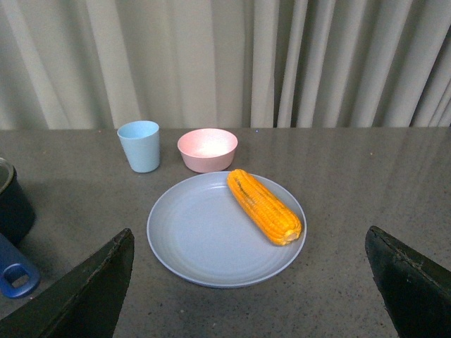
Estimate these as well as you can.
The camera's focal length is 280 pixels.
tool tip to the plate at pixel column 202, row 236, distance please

~31.7cm

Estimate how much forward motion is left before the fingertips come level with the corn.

~21.2cm

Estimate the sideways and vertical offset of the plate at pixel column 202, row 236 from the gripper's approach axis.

4.2cm to the left, 21.4cm down

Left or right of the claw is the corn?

right

